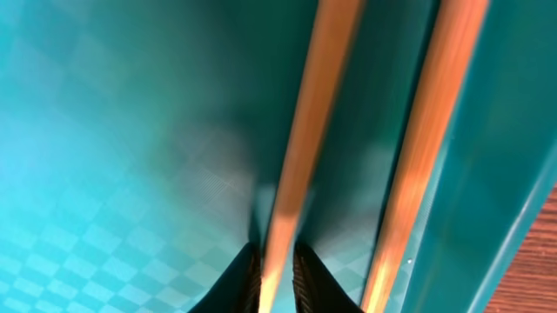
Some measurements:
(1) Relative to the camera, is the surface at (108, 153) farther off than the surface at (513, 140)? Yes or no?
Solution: Yes
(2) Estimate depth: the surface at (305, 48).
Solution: About 6 cm
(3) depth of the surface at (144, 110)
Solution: About 7 cm
